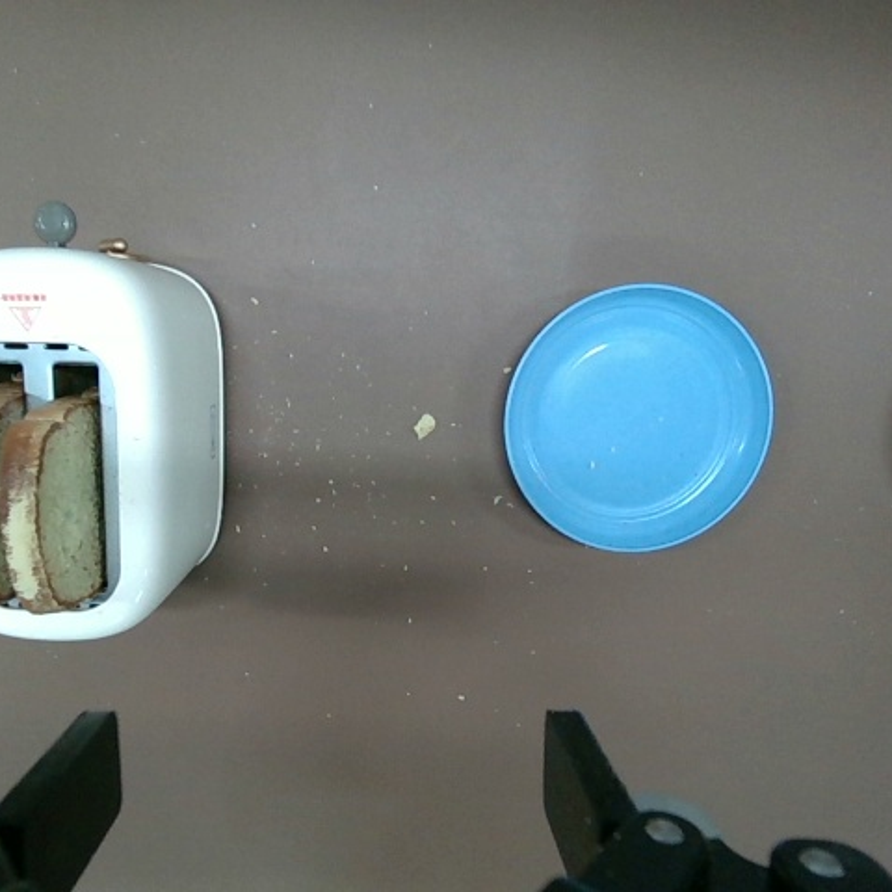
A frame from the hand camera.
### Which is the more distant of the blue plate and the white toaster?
the blue plate

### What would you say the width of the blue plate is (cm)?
19.9 centimeters

